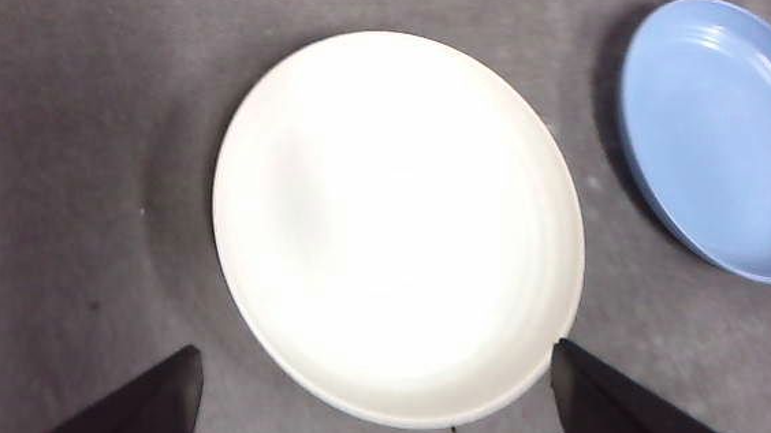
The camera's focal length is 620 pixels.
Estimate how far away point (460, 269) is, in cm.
33.6
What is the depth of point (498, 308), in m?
0.333
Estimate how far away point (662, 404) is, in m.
0.094
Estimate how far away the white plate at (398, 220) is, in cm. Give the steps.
True size: about 20.2 cm
Opposite edges: (286, 60), (512, 399)
Size in pixels = sqrt((512 - 286)^2 + (399 - 60)^2) = 407 px
Distance from the camera = focal length * true size / size in pixels = 620 * 20.2 / 407 = 30.8 cm
